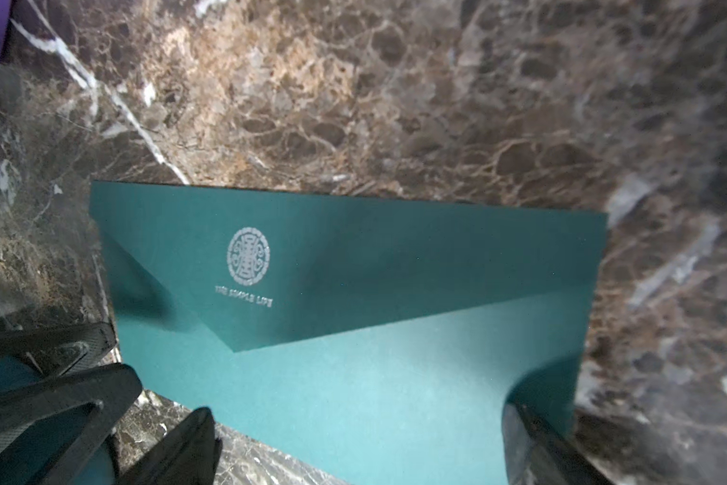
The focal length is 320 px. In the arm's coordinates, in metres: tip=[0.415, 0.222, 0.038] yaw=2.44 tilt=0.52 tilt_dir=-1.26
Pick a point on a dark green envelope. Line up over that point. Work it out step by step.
Dark green envelope: pixel (355, 323)
Spot straight below the gripper: (387, 378)
Offset right in the picture ≈ -0.010 m
Offset up in the picture ≈ 0.019 m
Picture right, in the arm's axes = (cos(yaw), sin(yaw)) = (cos(2.44), sin(2.44)) = (-0.764, 0.645)
Picture up, in the arm's axes = (-sin(yaw), cos(yaw)) = (-0.645, -0.764)
Move = offset right × picture right + offset up × picture up = -0.010 × (-0.764, 0.645) + 0.019 × (-0.645, -0.764) = (-0.005, -0.021) m
New position = tip + move = (0.415, 0.222) + (-0.005, -0.021) = (0.410, 0.201) m
Length of the move = √((-0.005)² + (-0.021)²) = 0.022 m
Lined up to begin with (within 0.02 m)? 0.022 ≥ 0.02, so no
